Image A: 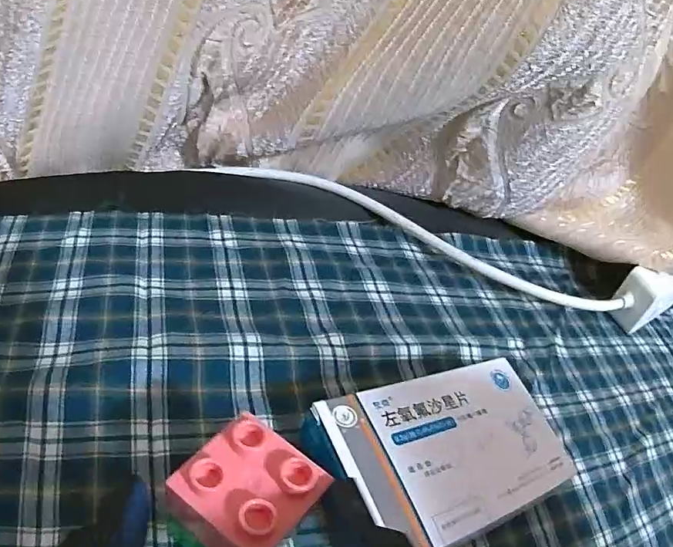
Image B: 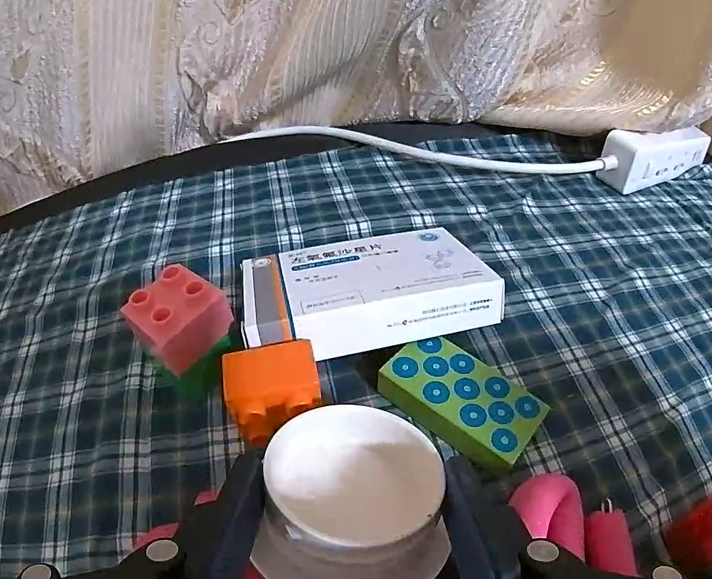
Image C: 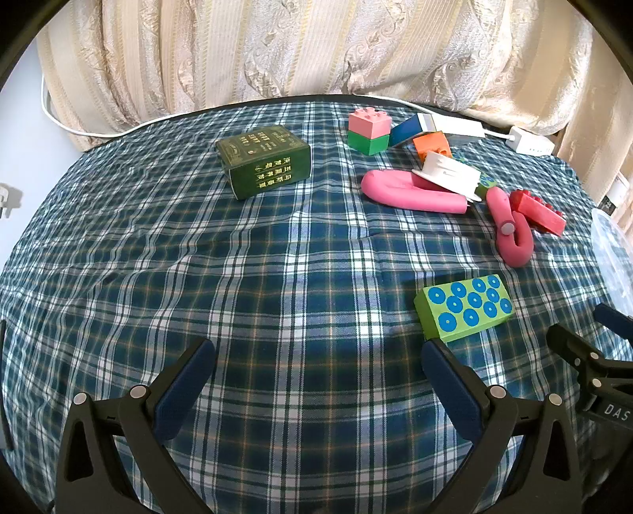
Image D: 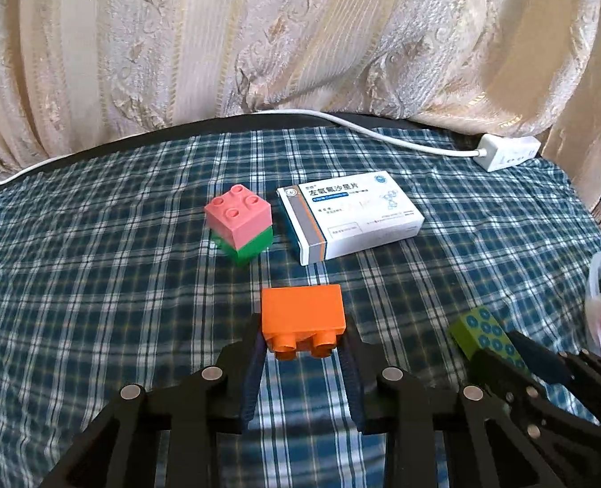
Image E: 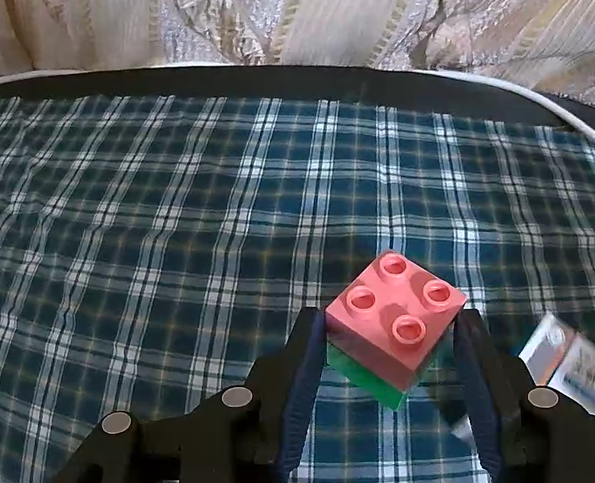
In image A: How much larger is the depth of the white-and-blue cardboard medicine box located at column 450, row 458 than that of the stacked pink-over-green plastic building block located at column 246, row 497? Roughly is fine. 50 mm
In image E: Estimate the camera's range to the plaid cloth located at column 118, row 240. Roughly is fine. 197 mm
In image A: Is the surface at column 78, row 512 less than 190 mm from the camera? yes
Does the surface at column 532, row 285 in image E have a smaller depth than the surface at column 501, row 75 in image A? yes
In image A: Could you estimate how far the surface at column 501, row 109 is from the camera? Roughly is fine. 245 mm
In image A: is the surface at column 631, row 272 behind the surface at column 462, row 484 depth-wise yes
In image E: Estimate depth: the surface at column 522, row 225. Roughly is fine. 195 mm
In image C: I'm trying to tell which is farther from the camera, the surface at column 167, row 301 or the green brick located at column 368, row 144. the green brick located at column 368, row 144
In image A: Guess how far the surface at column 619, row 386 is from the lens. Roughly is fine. 257 mm
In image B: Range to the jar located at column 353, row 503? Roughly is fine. 102 mm
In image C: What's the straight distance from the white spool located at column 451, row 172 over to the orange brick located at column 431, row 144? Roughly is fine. 51 mm
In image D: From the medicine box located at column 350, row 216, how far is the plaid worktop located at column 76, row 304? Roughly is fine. 217 mm
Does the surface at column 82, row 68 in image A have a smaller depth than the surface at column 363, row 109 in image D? yes
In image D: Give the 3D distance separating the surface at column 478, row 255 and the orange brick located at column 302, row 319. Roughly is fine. 183 mm
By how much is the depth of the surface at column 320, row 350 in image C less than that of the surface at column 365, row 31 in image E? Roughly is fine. 134 mm
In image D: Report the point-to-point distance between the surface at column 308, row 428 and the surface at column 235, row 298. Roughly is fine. 90 mm
